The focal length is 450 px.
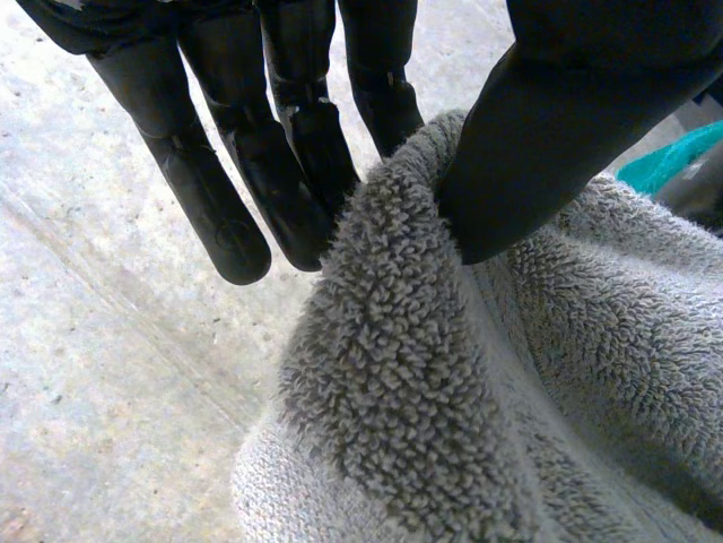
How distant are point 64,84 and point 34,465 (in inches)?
22.41

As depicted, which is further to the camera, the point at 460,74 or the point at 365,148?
the point at 460,74

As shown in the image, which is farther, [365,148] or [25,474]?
[365,148]

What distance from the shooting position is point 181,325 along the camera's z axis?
2.123 ft

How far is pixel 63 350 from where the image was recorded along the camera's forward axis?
1.909 ft

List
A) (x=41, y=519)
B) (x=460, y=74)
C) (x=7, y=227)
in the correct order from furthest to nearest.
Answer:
(x=460, y=74), (x=7, y=227), (x=41, y=519)

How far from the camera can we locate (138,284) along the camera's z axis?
644 millimetres

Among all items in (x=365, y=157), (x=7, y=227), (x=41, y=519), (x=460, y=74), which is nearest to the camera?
(x=41, y=519)

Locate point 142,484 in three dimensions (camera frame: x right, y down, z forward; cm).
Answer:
(-28.2, 26.8, 56.4)

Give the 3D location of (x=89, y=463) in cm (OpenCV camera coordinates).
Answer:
(-34.2, 23.5, 55.0)

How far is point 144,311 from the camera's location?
63.5 centimetres

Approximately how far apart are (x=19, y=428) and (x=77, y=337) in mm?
122

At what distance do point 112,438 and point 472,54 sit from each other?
44.34 inches

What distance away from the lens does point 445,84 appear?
1.05 m

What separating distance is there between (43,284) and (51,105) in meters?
0.29

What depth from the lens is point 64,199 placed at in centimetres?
64.5

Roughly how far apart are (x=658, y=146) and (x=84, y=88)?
146.0cm

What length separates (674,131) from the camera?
137.7 centimetres

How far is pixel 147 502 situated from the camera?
559mm

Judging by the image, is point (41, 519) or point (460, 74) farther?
point (460, 74)

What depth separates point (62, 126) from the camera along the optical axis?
2.233 feet

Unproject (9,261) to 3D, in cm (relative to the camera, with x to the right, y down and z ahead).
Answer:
(-47.6, -1.8, 59.2)

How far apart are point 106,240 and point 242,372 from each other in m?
0.28
